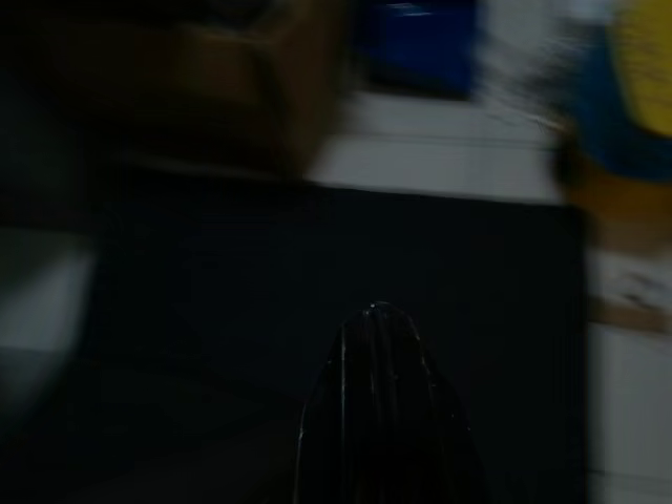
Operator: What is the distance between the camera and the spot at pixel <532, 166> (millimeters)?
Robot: around 861 mm
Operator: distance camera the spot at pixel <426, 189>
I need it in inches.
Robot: around 33.4 in
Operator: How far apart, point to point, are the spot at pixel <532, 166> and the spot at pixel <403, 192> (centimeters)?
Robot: around 27.0 cm
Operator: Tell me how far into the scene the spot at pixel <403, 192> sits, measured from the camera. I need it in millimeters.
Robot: around 851 mm
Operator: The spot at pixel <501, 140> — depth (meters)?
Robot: around 0.884 m
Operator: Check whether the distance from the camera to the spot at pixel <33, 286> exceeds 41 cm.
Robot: yes
